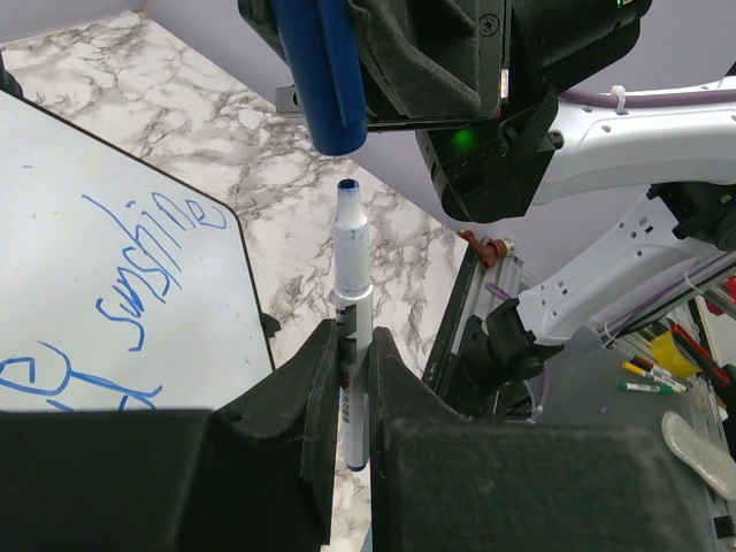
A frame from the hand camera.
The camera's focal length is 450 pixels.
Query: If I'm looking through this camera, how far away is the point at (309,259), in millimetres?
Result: 629 millimetres
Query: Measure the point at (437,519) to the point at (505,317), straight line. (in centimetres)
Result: 55.0 centimetres
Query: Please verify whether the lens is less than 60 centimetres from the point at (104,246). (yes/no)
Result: Yes
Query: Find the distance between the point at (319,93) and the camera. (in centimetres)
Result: 7.7 centimetres
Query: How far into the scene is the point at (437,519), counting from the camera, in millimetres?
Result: 30 millimetres
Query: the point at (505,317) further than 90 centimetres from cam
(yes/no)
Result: No
